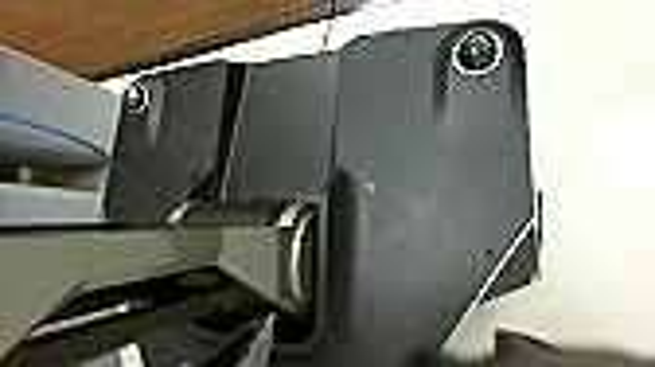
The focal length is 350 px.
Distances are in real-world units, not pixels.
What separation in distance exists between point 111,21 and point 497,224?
3.818ft

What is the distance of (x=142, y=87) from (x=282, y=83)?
0.246 meters

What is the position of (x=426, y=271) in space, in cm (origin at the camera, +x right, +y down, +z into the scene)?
(11.6, 10.2, 40.9)

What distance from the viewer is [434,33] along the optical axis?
1.469 ft

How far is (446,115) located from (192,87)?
403mm

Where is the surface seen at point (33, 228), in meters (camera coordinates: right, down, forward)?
(-0.175, 0.027, 0.210)

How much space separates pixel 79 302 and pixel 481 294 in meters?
0.368

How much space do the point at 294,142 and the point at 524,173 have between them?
0.304 m

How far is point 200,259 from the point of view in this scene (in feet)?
0.881

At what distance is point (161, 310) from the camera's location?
0.273 metres

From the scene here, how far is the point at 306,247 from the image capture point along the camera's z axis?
372 millimetres

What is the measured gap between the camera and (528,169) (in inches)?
15.28

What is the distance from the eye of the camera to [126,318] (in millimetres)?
243

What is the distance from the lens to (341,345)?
1.360ft

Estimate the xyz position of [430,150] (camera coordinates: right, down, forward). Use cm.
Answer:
(12.5, -4.0, 42.5)

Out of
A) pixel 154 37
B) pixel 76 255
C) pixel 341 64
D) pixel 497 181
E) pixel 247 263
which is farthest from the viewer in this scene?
pixel 154 37

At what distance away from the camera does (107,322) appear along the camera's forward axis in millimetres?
227

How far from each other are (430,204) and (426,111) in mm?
116

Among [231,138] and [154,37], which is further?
[154,37]

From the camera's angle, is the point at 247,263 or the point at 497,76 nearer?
the point at 247,263

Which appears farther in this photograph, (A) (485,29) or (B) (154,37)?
(B) (154,37)

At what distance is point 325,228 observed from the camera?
404 mm

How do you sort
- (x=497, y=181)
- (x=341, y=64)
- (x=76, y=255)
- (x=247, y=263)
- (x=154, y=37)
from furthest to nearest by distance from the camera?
1. (x=154, y=37)
2. (x=341, y=64)
3. (x=497, y=181)
4. (x=247, y=263)
5. (x=76, y=255)
